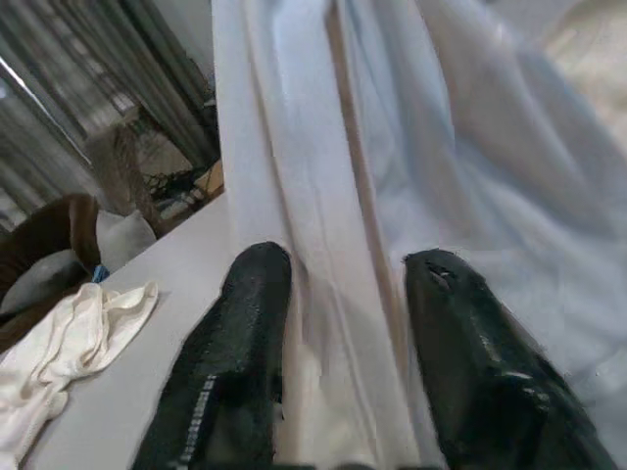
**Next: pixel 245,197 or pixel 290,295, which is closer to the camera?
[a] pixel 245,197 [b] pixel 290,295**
[b] pixel 290,295

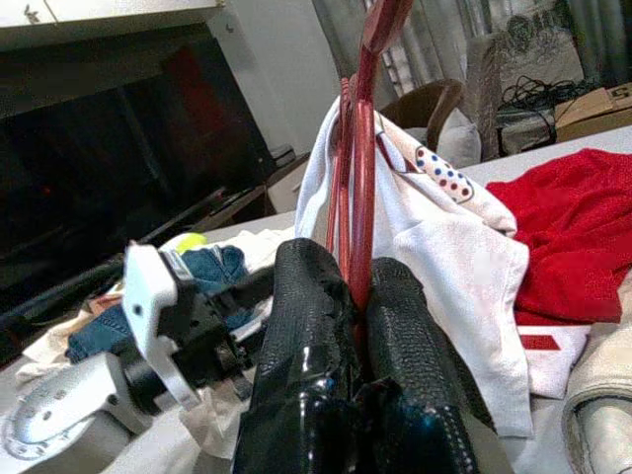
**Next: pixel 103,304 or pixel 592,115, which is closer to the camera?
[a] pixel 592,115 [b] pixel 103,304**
[b] pixel 103,304

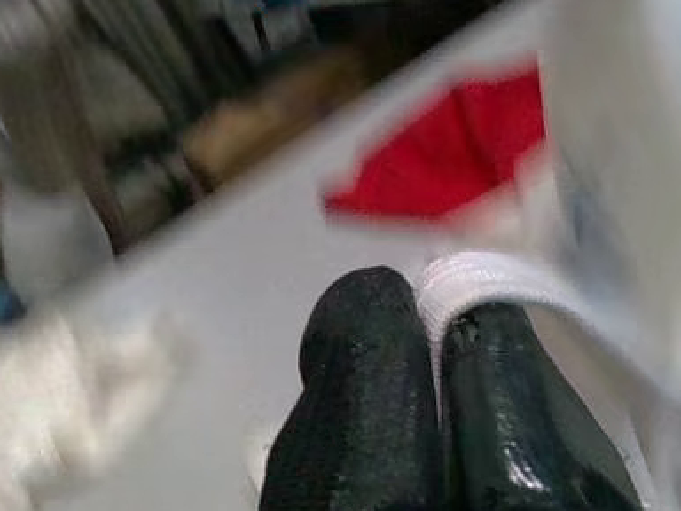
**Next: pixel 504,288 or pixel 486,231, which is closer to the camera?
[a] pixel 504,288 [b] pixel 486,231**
[a] pixel 504,288

